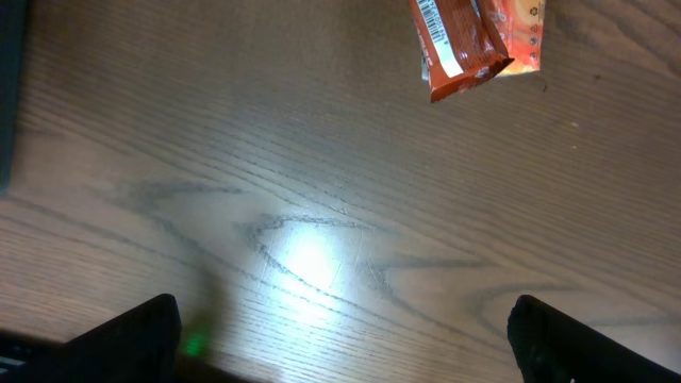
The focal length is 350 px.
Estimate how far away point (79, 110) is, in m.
0.26
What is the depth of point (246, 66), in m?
0.25
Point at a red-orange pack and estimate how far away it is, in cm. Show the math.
Location: (466, 57)
Edge pixels: (422, 51), (498, 34)
Apparent size = √((498 - 422)² + (51 - 34)²) = 78 px
True size ≈ 4.3 cm
Distance = focal length · true size / apparent size = 350 · 4.3 / 78 = 19.3 cm
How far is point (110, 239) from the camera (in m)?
0.29
